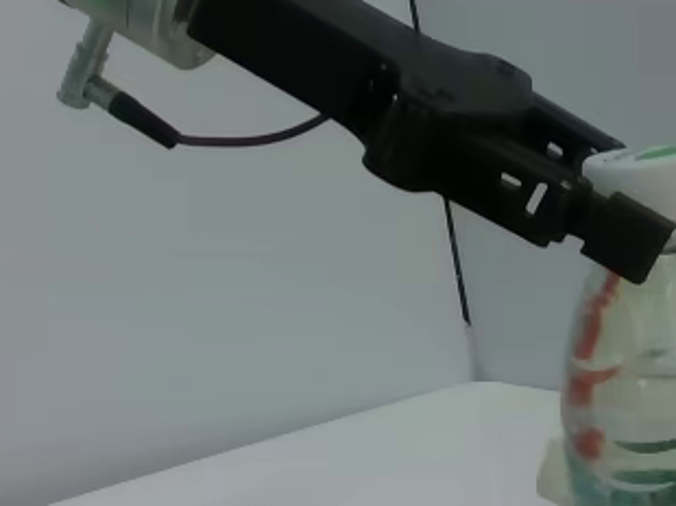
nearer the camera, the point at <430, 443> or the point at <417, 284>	The point at <430, 443>
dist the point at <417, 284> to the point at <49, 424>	27.7 cm
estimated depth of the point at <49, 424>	84.9 cm
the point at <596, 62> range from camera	79.7 cm
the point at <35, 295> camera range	84.4 cm
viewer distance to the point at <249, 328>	90.3 cm
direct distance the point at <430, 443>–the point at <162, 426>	18.4 cm
